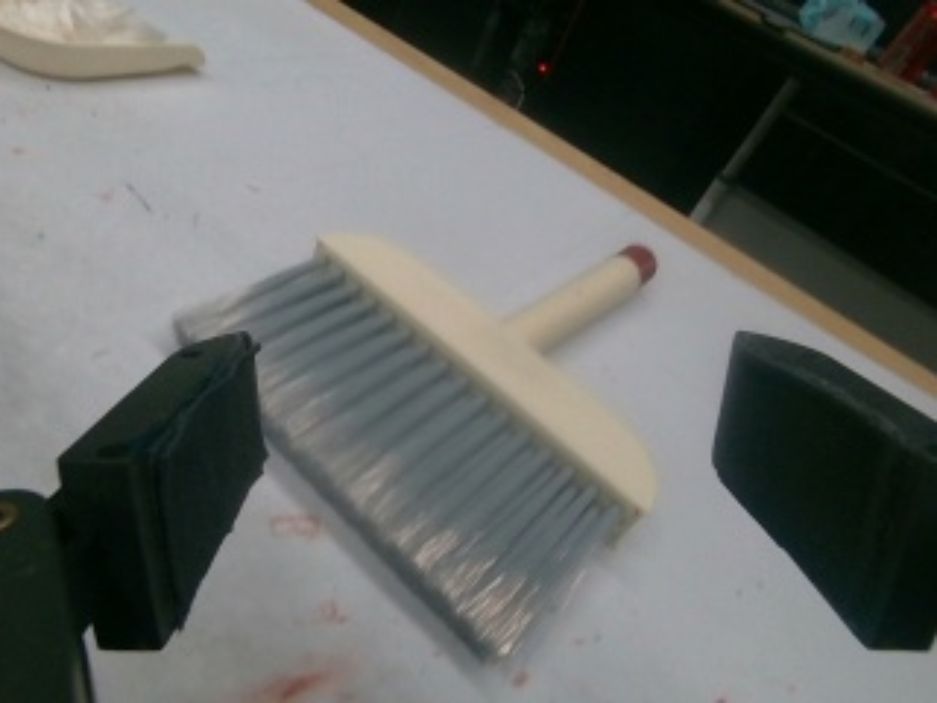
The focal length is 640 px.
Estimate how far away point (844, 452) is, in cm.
7.5
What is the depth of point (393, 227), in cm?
32.2
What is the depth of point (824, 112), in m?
1.417
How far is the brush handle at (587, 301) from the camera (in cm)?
30.0
